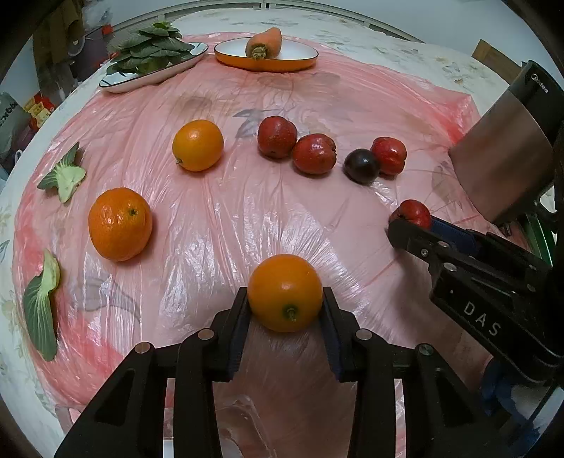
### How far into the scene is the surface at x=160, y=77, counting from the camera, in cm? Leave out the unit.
19.3

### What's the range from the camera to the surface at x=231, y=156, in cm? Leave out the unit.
15.5

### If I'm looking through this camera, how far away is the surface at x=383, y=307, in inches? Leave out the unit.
4.6

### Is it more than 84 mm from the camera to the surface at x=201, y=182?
yes

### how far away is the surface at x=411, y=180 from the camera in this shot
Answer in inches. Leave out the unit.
6.7

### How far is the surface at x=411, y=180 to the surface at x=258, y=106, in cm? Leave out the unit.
16.1

